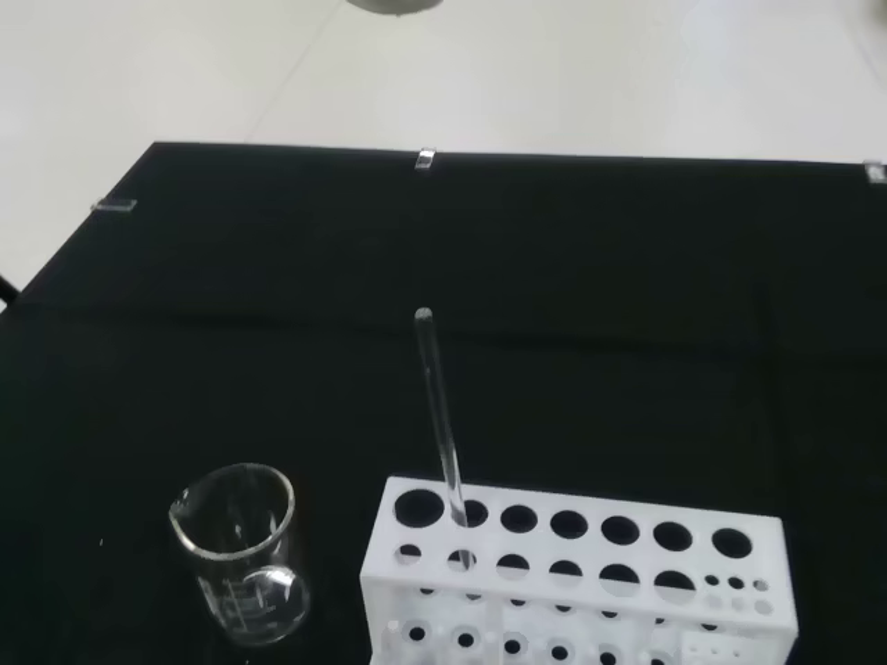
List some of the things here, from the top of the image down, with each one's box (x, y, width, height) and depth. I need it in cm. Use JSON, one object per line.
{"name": "glass stirring rod", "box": [414, 308, 57, 263], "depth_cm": 37.9}
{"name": "glass beaker", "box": [169, 463, 141, 183], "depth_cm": 52.4}
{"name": "white test tube rack", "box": [360, 477, 438, 188], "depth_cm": 45.4}

